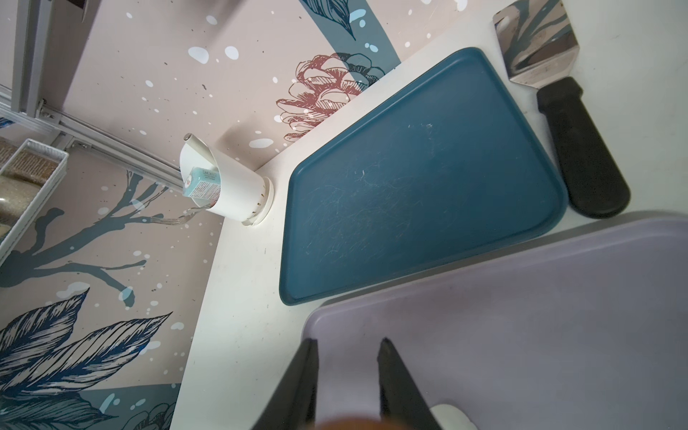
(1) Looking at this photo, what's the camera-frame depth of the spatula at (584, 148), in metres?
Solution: 0.203m or so.
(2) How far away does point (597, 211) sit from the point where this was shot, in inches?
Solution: Point (597, 211) sits about 7.4in away.
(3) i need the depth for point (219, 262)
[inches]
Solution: Point (219, 262) sits about 24.0in away.
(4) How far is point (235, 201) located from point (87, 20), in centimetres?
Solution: I'd say 35.1cm.
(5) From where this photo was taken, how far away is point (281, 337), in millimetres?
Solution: 370mm from the camera.
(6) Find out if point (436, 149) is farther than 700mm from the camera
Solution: No.
